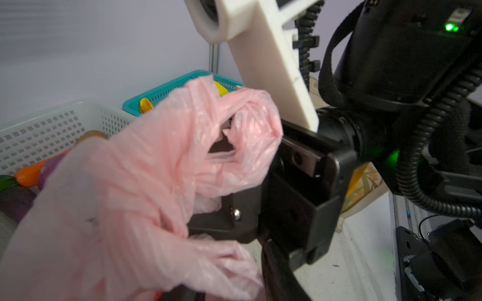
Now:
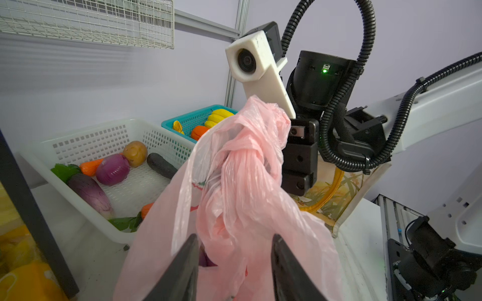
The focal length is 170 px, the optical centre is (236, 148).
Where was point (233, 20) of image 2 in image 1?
out of view
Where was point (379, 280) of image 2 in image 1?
[388, 281]
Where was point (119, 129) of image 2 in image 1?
[65, 117]
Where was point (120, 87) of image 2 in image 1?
[50, 58]
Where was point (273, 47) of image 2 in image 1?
moved
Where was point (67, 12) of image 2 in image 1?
out of view
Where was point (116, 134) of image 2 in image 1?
[62, 124]
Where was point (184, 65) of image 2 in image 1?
[144, 18]
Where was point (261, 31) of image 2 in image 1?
moved
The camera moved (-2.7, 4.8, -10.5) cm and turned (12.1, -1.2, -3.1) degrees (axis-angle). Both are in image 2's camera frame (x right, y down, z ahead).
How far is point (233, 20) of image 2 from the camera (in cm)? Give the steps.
In image 1: out of view, so can't triangulate
Depth by eye ≈ 70.3 cm
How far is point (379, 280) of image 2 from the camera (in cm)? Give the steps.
In image 1: (388, 281)
Lens distortion: small, but non-square pixels can throw off triangulation
Depth by eye ≈ 35.9 cm
